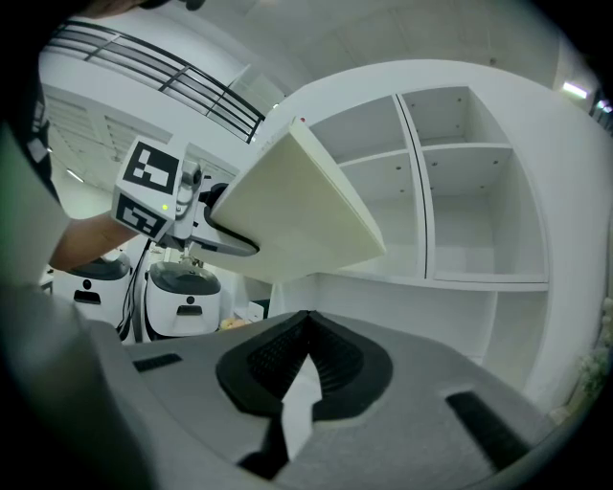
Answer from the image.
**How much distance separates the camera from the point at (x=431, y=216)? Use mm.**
241 mm

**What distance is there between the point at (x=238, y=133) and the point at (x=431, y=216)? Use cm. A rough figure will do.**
274 cm

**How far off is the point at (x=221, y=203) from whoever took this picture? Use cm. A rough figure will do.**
15 cm

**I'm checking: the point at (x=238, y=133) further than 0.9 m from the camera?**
yes

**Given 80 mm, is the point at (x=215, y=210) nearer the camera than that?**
no

